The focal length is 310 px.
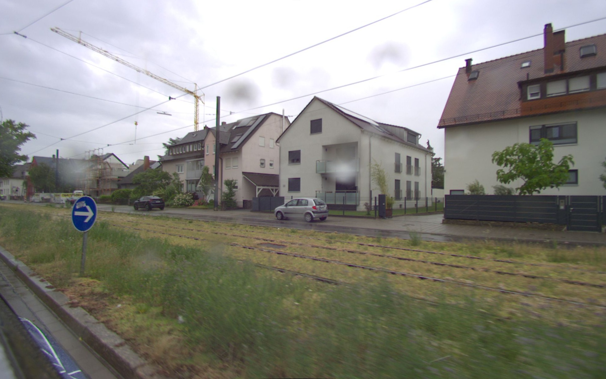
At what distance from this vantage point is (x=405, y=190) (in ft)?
116

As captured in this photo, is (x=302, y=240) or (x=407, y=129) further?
(x=407, y=129)

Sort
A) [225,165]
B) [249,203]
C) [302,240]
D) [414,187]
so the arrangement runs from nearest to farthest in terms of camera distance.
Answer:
[302,240]
[249,203]
[414,187]
[225,165]

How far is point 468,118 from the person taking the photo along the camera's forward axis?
21.5 meters

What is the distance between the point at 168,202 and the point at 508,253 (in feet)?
136

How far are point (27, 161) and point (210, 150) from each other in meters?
23.0

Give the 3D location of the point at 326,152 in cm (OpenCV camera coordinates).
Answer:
(279, -348, 3117)

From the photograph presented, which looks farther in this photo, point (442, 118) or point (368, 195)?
point (368, 195)

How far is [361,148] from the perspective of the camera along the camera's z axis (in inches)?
1100

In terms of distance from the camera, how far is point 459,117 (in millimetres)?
22054

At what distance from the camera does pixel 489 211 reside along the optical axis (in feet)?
55.1

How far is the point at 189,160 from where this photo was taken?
44.9 m

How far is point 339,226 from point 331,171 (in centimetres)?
1174

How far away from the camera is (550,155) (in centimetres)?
1547

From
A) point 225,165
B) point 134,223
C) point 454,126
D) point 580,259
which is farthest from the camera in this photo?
point 225,165

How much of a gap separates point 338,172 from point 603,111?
17.5 meters

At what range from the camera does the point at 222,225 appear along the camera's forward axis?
16.8m

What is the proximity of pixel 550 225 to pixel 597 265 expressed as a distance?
9.16m

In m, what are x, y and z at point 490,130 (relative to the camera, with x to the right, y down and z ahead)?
(12.73, -3.74, 20.92)

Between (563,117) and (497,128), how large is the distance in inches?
131

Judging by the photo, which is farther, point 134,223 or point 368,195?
point 368,195

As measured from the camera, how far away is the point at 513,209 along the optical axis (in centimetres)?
1607

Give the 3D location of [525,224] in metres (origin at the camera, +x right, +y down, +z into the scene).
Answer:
(11.22, 1.75, 15.57)
